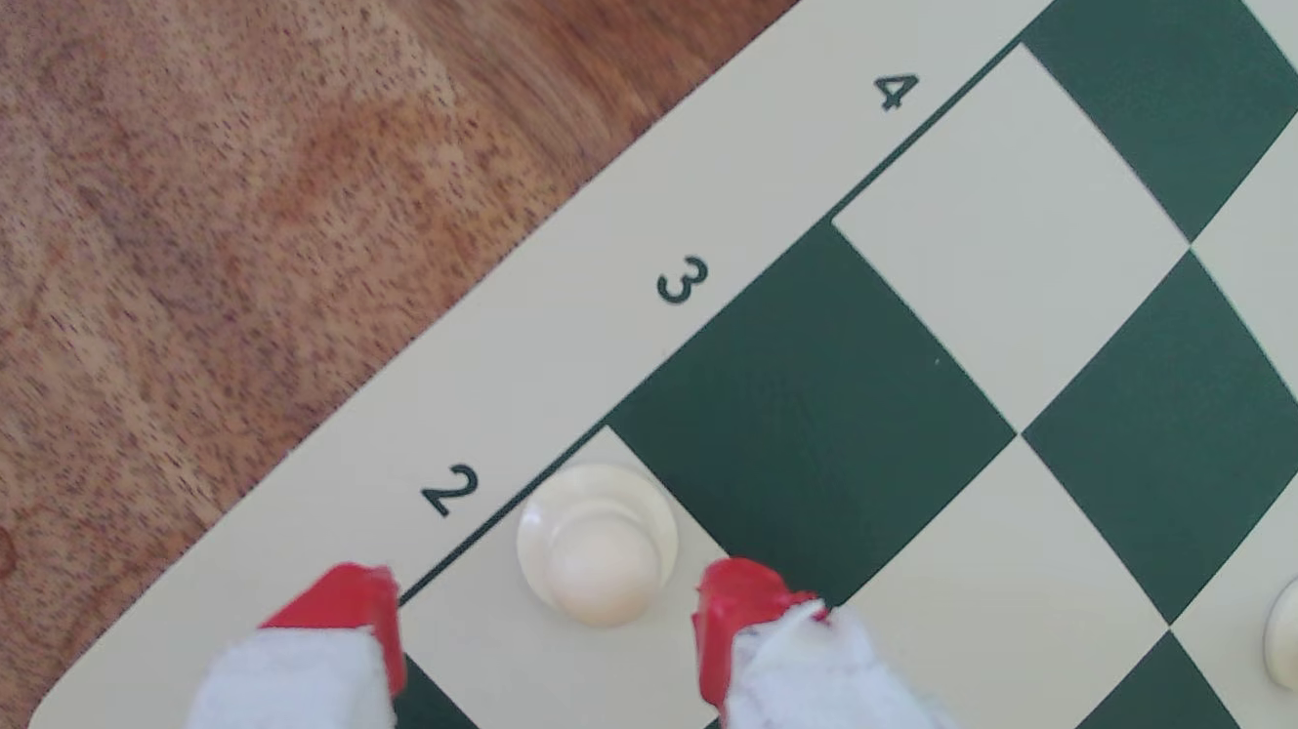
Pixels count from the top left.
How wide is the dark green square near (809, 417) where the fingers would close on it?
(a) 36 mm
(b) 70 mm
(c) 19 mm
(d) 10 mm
a
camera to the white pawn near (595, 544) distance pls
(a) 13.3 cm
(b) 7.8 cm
a
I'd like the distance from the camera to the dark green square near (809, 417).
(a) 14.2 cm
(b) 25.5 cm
a
